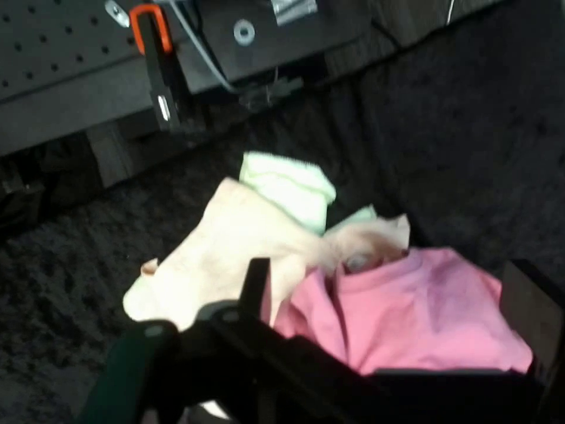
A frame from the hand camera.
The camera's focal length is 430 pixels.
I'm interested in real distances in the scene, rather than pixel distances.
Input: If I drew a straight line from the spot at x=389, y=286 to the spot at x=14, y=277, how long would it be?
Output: 393 millimeters
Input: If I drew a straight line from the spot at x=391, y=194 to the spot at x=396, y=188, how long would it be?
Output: 8 millimeters
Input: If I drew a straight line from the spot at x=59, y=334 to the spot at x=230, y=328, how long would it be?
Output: 444 millimeters
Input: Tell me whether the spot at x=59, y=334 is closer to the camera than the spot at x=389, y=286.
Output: Nope
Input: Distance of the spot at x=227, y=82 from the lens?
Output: 411 millimeters
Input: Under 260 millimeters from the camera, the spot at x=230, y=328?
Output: Yep
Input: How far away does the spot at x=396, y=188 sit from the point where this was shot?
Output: 417 millimeters
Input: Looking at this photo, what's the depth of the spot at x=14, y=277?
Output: 471 millimeters
